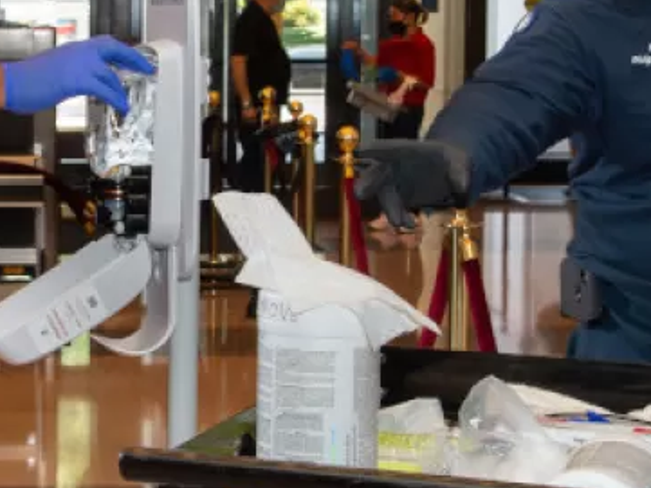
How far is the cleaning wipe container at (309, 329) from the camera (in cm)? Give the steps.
Edge pixels: (263, 192), (310, 464)
Real size: about 25.3 cm
Size in the image = sqrt((310 - 263)^2 + (464 - 192)^2) = 276 px
Focal length: about 1770 px
Distance from the camera = focal length * real size / size in the image = 1770 * 25.3 / 276 = 162.2 cm
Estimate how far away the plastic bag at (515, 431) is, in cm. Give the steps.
Edge pixels: (449, 446), (568, 447)
Real size: about 11.0 cm
Size in the image = sqrt((568 - 449)^2 + (447 - 446)^2) = 119 px
Distance from the camera = focal length * real size / size in the image = 1770 * 11.0 / 119 = 163.6 cm
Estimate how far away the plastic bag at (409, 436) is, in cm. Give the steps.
Edge pixels: (418, 397), (418, 473)
Real size: about 7.4 cm
Size in the image = 473 - 397 = 76 px
Distance from the camera = focal length * real size / size in the image = 1770 * 7.4 / 76 = 172.3 cm
